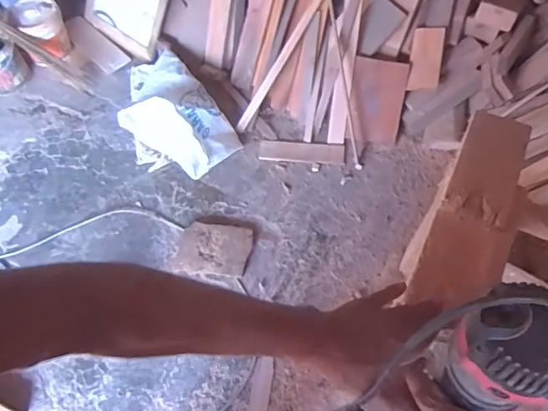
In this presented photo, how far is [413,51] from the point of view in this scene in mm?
1708

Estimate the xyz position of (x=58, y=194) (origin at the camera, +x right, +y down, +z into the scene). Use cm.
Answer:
(-73.3, -3.8, 164.7)

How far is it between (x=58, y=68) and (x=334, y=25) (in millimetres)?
1059

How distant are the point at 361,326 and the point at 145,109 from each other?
140.0cm

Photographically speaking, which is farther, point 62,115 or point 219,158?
point 62,115

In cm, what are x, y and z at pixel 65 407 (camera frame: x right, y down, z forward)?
(-57.8, 56.0, 134.1)

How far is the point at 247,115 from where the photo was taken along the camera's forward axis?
181.2 cm

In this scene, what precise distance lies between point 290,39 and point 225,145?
1.447 ft

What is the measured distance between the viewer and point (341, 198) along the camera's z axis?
1.681m

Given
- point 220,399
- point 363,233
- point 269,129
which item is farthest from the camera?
point 269,129

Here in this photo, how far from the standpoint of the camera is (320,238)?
5.227 feet

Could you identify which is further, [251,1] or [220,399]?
[251,1]

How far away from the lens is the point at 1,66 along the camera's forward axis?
176.2 centimetres

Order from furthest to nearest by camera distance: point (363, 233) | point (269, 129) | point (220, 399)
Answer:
1. point (269, 129)
2. point (363, 233)
3. point (220, 399)

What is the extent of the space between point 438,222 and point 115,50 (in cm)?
158.1

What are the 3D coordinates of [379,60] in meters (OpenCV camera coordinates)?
(0.375, -0.515, 1.717)

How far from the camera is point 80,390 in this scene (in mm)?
1361

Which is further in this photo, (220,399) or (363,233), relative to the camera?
(363,233)

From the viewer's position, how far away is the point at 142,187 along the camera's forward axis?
65.89 inches

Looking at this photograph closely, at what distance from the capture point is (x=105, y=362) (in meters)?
1.391

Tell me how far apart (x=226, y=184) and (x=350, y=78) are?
584 millimetres

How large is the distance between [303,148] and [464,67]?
25.26 inches

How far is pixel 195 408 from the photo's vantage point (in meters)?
1.335
